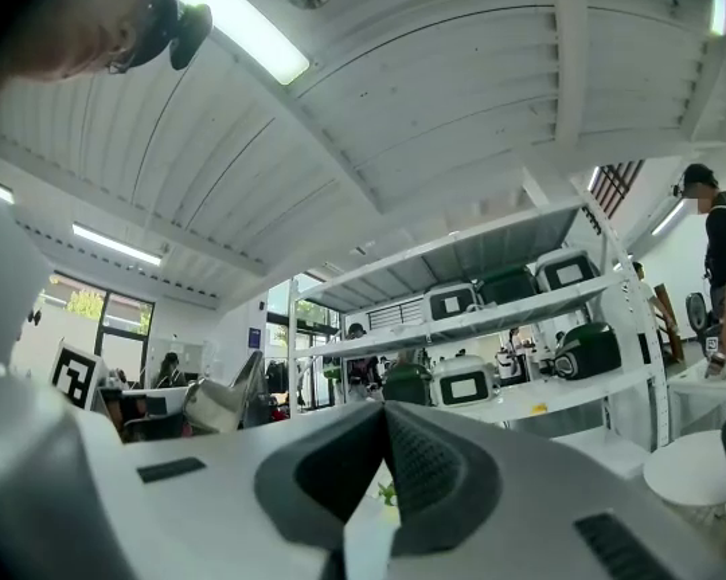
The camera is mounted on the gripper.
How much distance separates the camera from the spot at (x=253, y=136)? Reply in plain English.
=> Around 1.28 m.
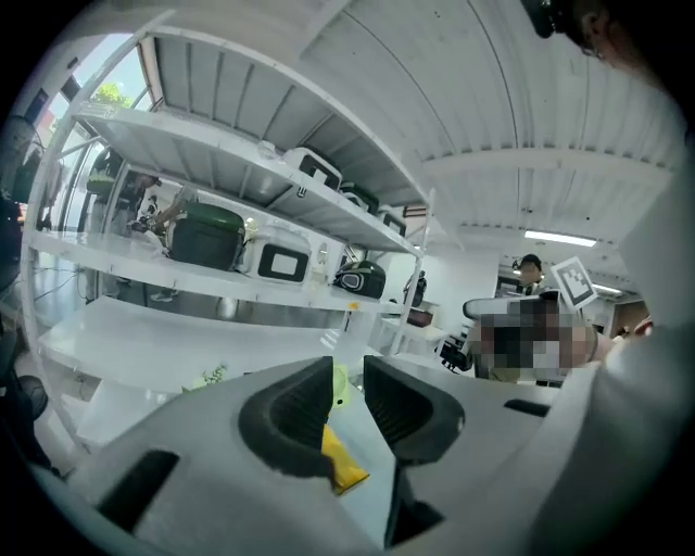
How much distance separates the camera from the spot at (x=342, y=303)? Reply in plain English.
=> Around 0.74 m.
